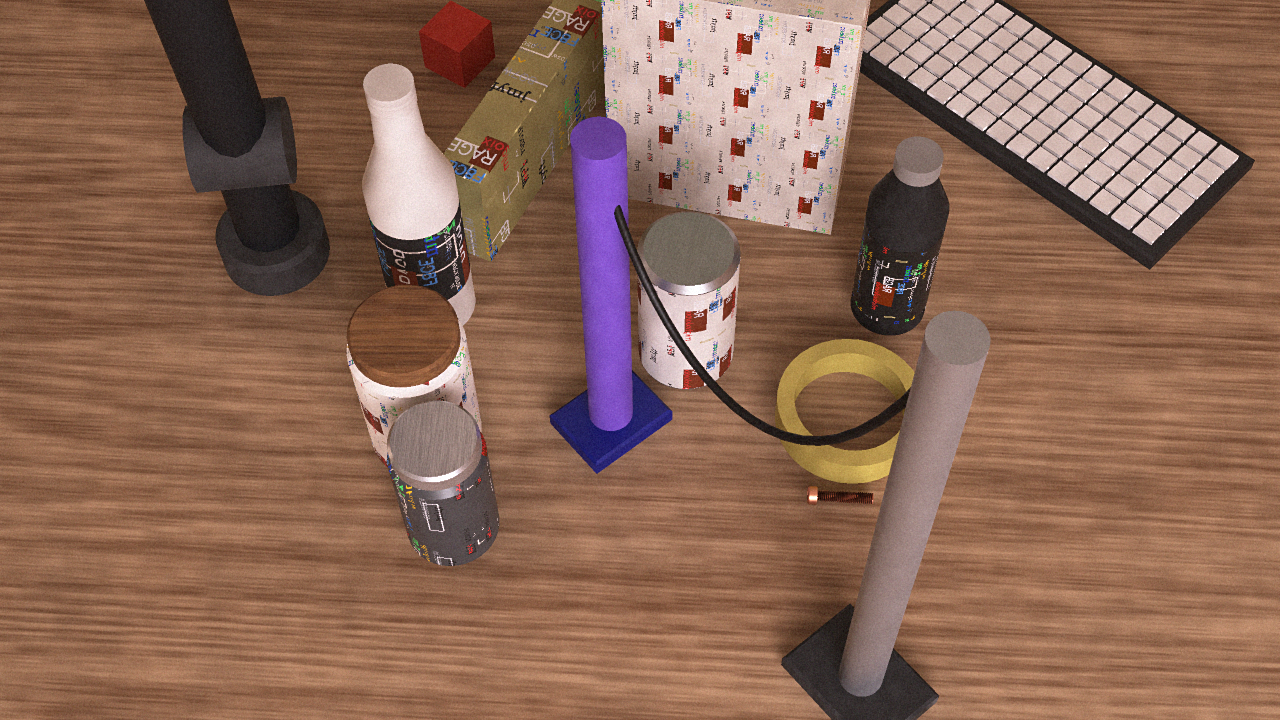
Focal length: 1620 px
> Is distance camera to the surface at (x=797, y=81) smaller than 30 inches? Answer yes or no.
no
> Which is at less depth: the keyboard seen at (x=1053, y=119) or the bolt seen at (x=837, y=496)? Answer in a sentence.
In the comparison between the keyboard seen at (x=1053, y=119) and the bolt seen at (x=837, y=496), the closer to the camera is the bolt.
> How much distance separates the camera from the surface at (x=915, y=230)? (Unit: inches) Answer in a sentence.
Along the camera's viewing axis, the surface at (x=915, y=230) is 40.9 inches out.
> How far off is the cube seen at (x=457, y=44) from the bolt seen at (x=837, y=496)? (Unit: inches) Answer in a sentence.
The actual distance between the bolt seen at (x=837, y=496) and the cube seen at (x=457, y=44) is close to 18.1 inches.
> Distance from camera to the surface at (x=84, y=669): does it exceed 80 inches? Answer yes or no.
no
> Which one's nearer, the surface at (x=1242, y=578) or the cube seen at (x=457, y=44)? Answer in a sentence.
From the camera's viewpoint, the closer of the surface at (x=1242, y=578) and the cube seen at (x=457, y=44) is the surface at (x=1242, y=578).
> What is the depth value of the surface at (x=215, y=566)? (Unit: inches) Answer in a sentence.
The surface at (x=215, y=566) appears at a camera distance of 41.3 inches.
